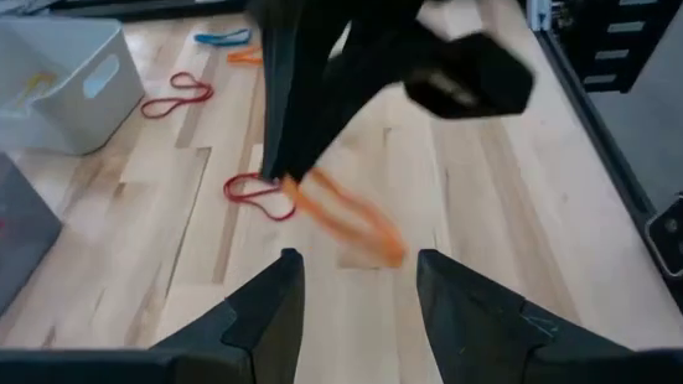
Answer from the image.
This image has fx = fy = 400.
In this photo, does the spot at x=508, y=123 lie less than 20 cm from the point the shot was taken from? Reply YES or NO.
NO
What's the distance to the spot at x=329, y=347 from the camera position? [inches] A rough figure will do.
About 11 in
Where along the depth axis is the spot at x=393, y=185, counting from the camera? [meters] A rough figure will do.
About 0.36 m
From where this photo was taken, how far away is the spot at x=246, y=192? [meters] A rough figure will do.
About 0.37 m
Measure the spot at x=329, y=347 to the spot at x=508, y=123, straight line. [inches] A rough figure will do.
About 11 in
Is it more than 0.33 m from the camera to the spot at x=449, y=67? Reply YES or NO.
NO
